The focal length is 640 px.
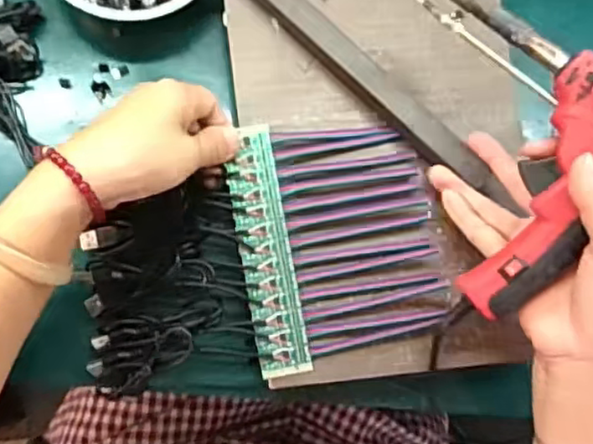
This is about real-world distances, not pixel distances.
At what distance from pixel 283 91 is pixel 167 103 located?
0.108 m

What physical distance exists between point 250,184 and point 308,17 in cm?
12.7

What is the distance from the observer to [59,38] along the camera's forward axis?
479mm

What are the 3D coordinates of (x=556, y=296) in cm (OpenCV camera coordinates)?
(15.1, 4.4, 38.0)

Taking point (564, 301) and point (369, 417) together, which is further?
point (369, 417)

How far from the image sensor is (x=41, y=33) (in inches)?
18.89

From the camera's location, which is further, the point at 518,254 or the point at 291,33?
the point at 291,33

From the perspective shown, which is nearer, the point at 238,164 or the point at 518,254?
the point at 518,254

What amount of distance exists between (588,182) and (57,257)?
0.290m

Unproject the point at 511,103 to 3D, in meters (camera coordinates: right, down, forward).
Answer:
(0.153, -0.084, 0.475)

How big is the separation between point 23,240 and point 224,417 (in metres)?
0.259

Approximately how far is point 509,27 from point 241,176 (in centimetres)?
18.5

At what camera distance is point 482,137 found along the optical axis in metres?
0.438

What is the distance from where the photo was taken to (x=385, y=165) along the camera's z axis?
453mm

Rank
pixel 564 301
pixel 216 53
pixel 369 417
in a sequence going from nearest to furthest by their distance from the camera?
pixel 564 301 → pixel 216 53 → pixel 369 417

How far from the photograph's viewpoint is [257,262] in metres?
0.418

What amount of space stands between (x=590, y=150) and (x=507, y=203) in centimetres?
6.9

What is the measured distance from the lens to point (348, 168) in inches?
17.74

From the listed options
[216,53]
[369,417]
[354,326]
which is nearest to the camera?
[354,326]

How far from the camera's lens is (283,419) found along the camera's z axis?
1.854ft

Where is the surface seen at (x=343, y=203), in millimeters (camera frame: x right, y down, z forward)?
(32, -12, 449)

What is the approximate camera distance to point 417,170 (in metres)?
0.449

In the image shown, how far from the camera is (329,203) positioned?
446 millimetres
